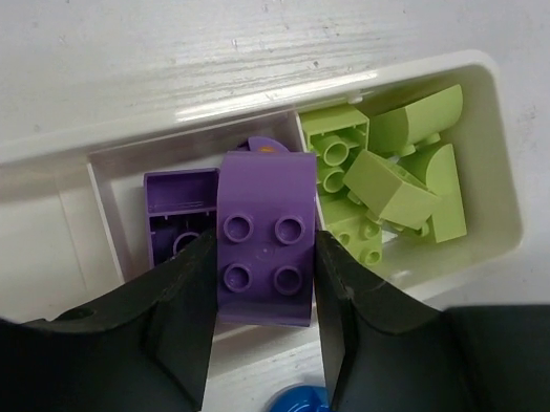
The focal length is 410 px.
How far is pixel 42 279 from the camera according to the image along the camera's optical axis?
0.193m

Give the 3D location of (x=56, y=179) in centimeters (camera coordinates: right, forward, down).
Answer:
(-10.0, 19.0, -1.2)

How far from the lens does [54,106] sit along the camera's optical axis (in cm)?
19.3

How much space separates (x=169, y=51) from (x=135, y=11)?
2.5 cm

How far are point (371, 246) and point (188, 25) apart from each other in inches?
5.65

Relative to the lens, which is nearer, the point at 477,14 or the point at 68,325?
the point at 68,325

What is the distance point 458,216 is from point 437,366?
7.08 inches

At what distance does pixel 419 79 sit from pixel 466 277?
88 millimetres

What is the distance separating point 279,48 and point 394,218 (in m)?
0.108

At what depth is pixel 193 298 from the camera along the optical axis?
101 mm

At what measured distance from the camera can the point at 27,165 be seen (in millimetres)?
147

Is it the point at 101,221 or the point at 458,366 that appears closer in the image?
the point at 458,366

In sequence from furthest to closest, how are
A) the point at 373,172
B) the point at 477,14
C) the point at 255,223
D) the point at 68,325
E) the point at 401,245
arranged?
the point at 477,14
the point at 401,245
the point at 373,172
the point at 255,223
the point at 68,325

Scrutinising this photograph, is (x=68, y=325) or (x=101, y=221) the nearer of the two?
(x=68, y=325)

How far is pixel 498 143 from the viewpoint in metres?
0.182

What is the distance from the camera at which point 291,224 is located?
13.3 centimetres

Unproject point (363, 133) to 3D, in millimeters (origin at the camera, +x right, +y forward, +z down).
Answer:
(42, 190, -34)

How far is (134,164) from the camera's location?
0.636 ft

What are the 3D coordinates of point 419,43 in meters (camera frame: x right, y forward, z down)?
(0.085, 0.235, -0.096)

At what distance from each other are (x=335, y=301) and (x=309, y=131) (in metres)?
0.107

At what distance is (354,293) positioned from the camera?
0.088 metres

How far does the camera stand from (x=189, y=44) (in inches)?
8.08

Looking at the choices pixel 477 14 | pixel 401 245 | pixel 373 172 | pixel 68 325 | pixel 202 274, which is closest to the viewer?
pixel 68 325
